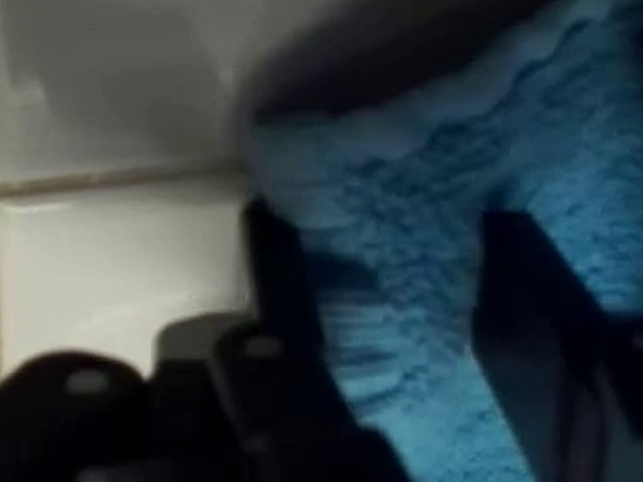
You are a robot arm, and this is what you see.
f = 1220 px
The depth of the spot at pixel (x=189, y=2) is 14 cm.
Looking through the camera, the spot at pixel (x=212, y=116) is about 15 cm away.
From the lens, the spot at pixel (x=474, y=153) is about 16 cm away.
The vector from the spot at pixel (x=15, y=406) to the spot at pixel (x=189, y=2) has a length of 5 cm.
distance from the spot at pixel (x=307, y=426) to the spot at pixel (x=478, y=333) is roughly 7 cm
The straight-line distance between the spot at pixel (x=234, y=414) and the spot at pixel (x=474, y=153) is 6 cm.
